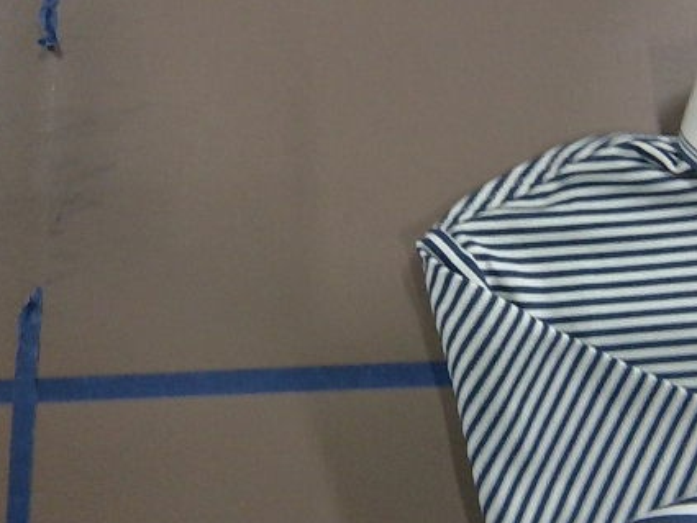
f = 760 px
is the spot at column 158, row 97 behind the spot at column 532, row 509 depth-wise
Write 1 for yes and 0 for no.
1

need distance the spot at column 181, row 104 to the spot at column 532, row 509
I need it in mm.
225mm

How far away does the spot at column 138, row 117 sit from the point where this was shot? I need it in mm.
345mm

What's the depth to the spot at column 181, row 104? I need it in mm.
343mm

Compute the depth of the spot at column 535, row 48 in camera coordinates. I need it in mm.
325mm

